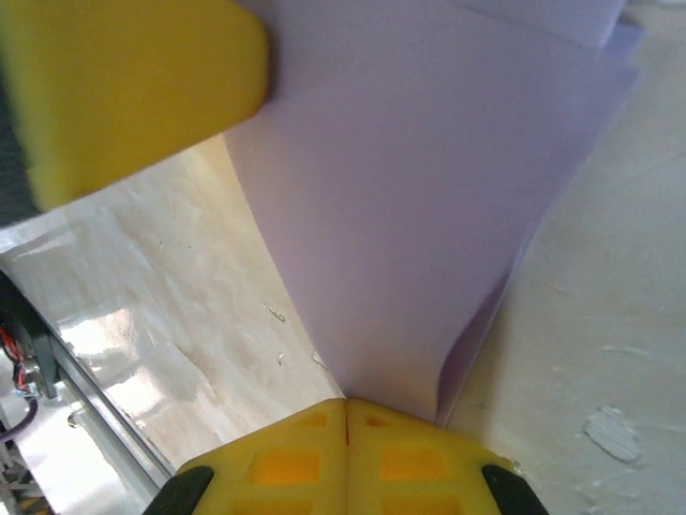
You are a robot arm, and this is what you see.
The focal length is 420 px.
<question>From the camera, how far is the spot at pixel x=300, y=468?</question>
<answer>6.9 centimetres</answer>
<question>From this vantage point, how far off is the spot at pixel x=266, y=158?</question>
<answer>8.5 centimetres</answer>
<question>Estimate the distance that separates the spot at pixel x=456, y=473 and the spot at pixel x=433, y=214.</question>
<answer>3.9 centimetres</answer>
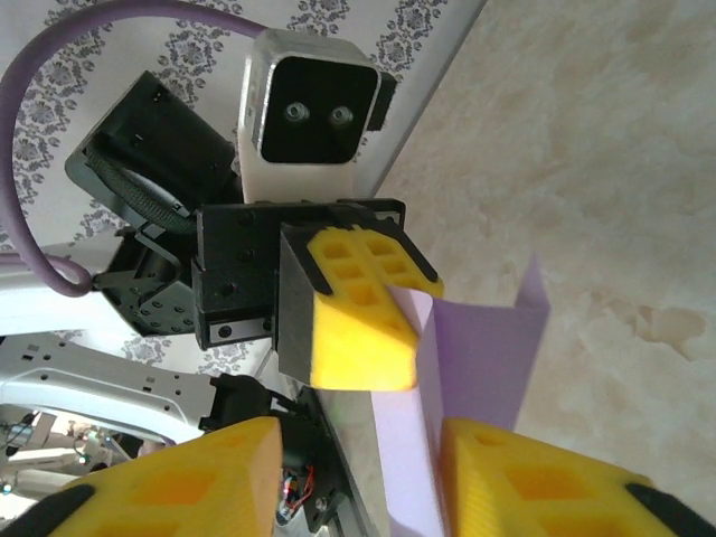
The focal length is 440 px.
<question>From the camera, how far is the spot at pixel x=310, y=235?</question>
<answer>16.4 centimetres</answer>
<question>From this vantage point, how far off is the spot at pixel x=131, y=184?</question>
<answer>21.9 centimetres</answer>
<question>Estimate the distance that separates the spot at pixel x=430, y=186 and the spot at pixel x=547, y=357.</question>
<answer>31.7 centimetres</answer>
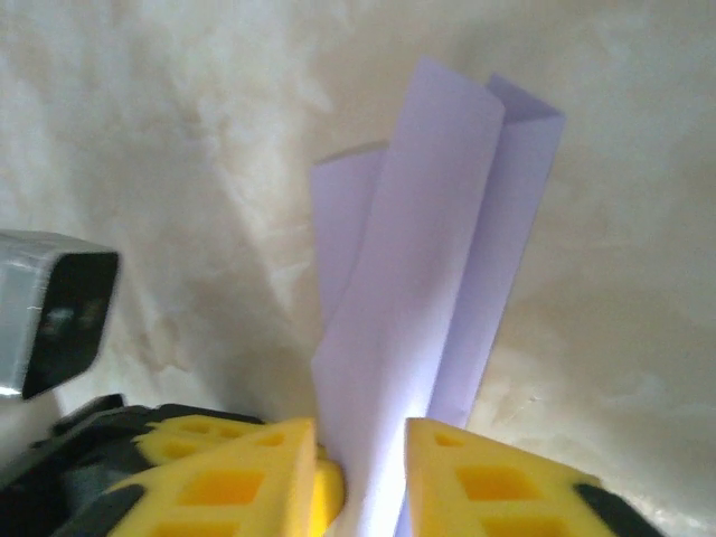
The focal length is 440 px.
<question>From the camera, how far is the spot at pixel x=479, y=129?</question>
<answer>10.4 centimetres</answer>
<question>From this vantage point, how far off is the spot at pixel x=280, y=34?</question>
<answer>14.6 centimetres</answer>
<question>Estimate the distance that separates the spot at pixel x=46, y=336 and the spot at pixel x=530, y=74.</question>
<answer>14.3 centimetres</answer>
